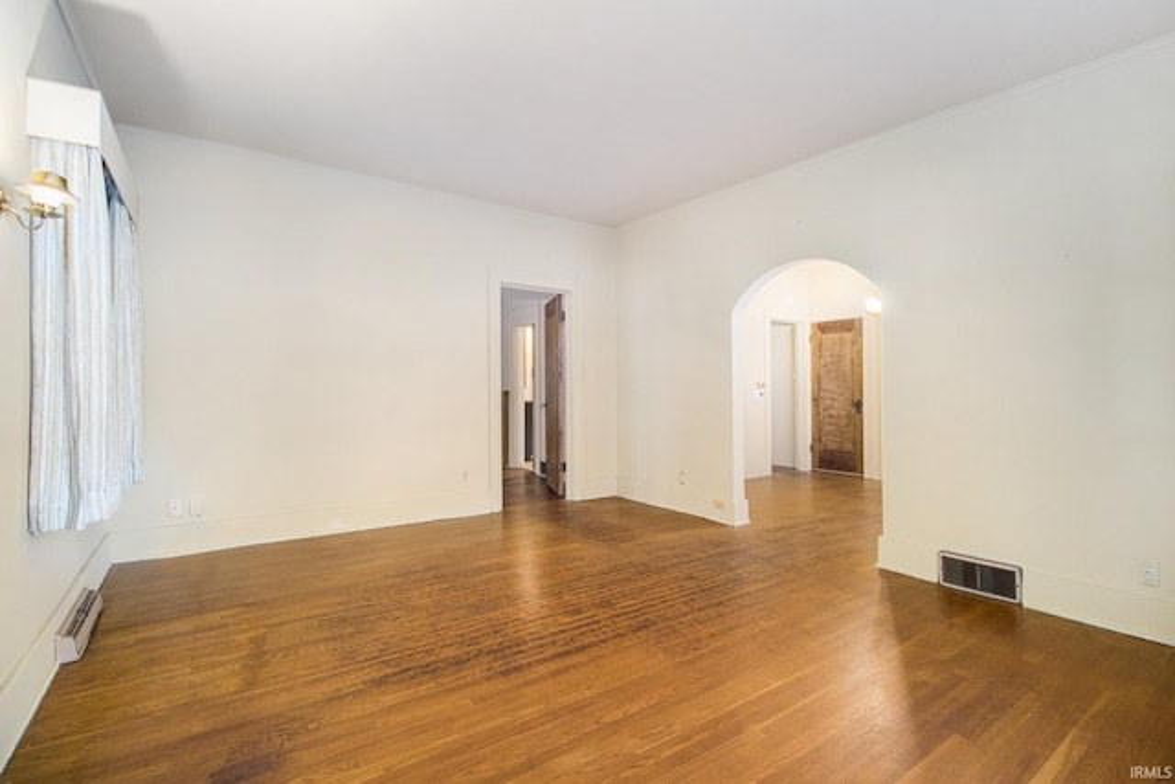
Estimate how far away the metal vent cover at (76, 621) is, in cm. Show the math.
Edge pixels: (96, 588), (61, 665)
Physical span ≈ 39.1 cm
Span in the image = √((96 − 61)² + (665 − 588)²) = 85 px
Focal length ≈ 540 px
Depth = focal length × physical span ÷ span in the image = 540 × 39.1 ÷ 85 = 248.4 cm
